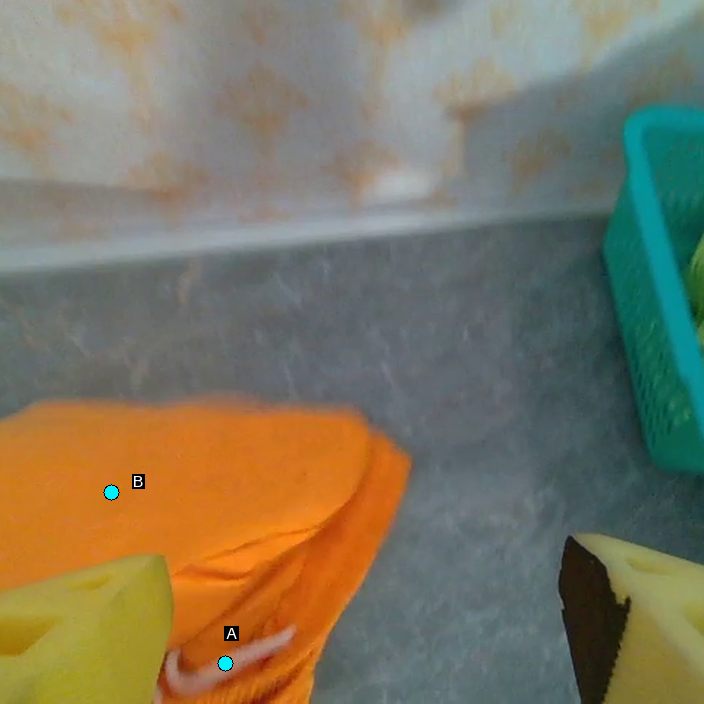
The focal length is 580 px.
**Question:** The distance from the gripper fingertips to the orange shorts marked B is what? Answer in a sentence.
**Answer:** The orange shorts marked B is located 26.5 centimetres from the end effector's fingertips.

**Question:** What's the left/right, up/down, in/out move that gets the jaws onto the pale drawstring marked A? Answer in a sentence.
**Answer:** In the tool frame, the pale drawstring marked A is offset from the fingertips by 6.9 centimetres to the left, 19.8 centimetres down and 12.4 centimetres forward.

